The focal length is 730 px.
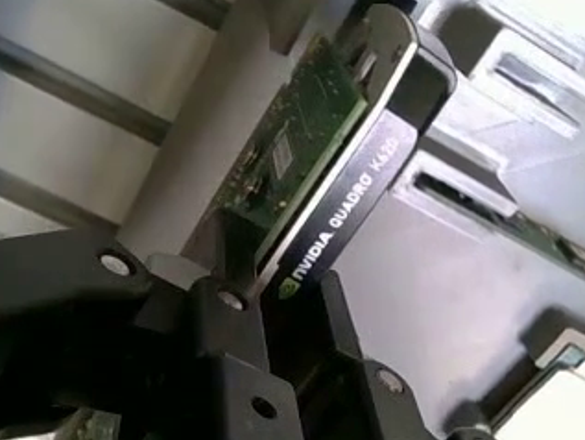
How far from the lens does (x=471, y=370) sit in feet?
0.87

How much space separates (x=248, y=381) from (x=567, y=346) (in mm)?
185

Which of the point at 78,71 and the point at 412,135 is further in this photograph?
the point at 78,71

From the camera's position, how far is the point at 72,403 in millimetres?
106

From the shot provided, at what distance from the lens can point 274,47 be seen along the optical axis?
19.6cm

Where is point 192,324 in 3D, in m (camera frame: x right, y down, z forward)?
(-0.015, 0.016, 0.108)

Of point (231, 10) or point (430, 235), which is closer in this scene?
point (231, 10)

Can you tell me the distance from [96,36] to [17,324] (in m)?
0.14

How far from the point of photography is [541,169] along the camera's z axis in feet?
0.76

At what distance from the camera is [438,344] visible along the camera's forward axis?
0.852ft

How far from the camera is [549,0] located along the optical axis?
0.22 m

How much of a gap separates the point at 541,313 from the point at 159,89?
149 mm

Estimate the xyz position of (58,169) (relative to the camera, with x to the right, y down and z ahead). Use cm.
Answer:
(-7.4, -1.6, 22.9)

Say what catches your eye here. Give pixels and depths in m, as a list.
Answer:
- gpu (323, 154): 0.136 m

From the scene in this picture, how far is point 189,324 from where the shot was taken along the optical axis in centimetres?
10.9

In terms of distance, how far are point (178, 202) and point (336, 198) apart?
0.11m

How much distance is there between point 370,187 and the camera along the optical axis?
13.6 centimetres

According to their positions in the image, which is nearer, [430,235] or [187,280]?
[187,280]
